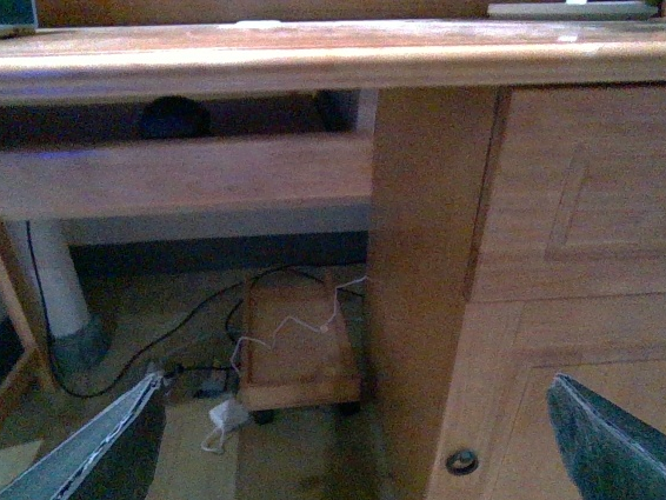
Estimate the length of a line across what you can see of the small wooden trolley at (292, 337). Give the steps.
Actual size ≈ 26.5 cm
Edge pixels: (242, 342), (348, 333)
Size in pixels = √((348 - 242)² + (342 - 333)²) = 106 px
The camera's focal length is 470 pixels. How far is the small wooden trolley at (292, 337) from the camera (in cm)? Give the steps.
Distance from the camera = focal length × actual size / size in pixels = 470 × 26.5 / 106 = 117.5 cm
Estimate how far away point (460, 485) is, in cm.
61.0
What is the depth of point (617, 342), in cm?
49.2
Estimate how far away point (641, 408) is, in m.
0.552
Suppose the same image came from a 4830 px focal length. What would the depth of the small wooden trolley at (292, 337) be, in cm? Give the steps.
Distance from the camera = focal length × actual size / size in pixels = 4830 × 26.5 / 106 = 1207.5 cm
